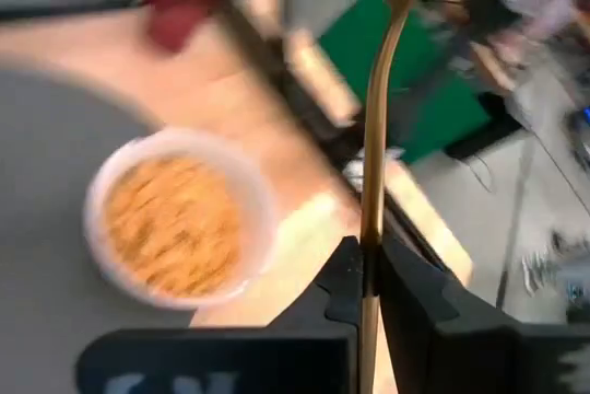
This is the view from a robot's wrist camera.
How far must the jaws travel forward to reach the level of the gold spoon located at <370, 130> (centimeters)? 1.9 cm
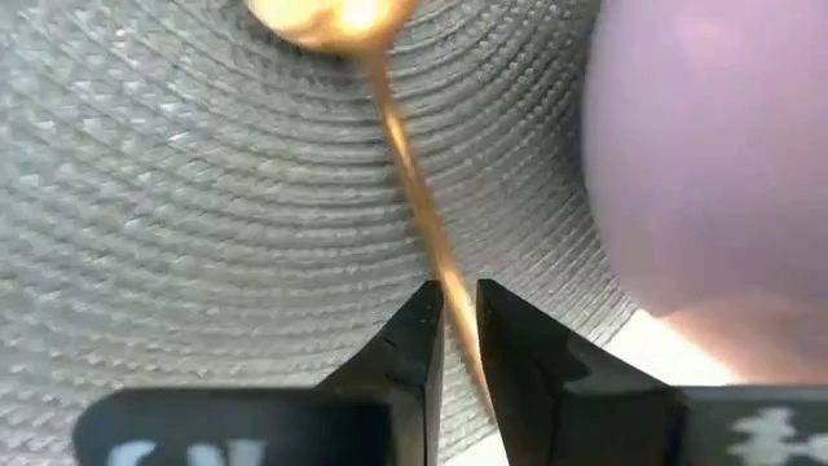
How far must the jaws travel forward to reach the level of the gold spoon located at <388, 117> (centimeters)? 1.8 cm
